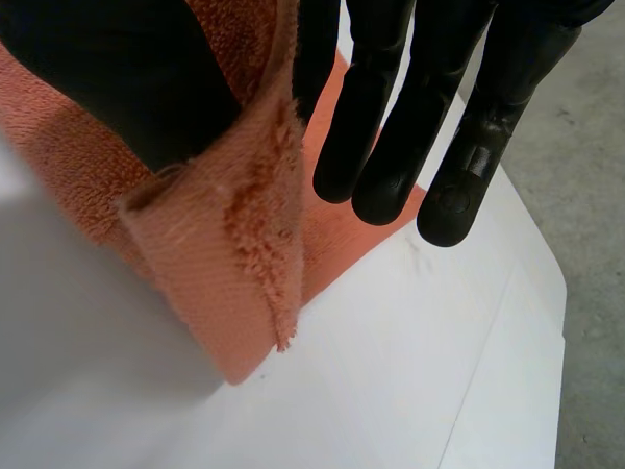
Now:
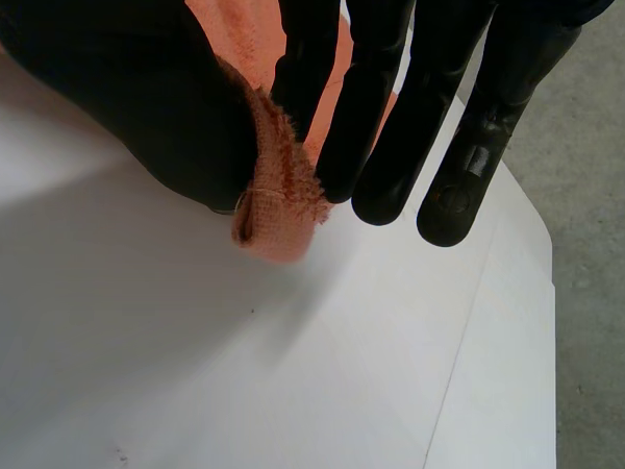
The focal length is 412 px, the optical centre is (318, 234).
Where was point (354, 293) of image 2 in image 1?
[361, 354]
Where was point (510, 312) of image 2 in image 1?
[516, 368]
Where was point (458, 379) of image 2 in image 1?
[456, 442]
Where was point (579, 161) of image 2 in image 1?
[601, 211]
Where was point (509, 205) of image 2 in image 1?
[526, 252]
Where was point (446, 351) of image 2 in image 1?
[446, 413]
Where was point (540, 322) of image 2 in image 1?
[545, 378]
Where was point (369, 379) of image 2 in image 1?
[368, 444]
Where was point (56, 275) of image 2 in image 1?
[86, 346]
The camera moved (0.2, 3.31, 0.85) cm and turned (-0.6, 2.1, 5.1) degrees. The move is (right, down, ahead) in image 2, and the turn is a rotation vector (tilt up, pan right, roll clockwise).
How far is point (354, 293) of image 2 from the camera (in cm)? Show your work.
In image 1: (361, 354)
Lens distortion: small
Without the rotation = (361, 354) rotated by (0.6, -2.1, -5.1) degrees = (356, 345)
Parallax in y = 345 - 293 = 52 px
Pixels from centre = 345 - 234 = 111 px
Depth = (focal length * move down - pixels from centre * move ahead) / parallax = (412 * 3.31 - 111 * 0.85) / 52 = (1363.72 - 94.35) / 52 = 1269.37 / 52 = 24.4 cm
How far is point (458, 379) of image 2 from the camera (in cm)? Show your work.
In image 1: (456, 442)
Lens distortion: small
Without the rotation = (456, 442) rotated by (0.6, -2.1, -5.1) degrees = (456, 422)
Parallax in y = 422 - 379 = 43 px
Pixels from centre = 422 - 234 = 188 px
Depth = (focal length * move down - pixels from centre * move ahead) / parallax = (412 * 3.31 - 188 * 0.85) / 43 = (1363.72 - 159.8) / 43 = 1203.92 / 43 = 28.0 cm
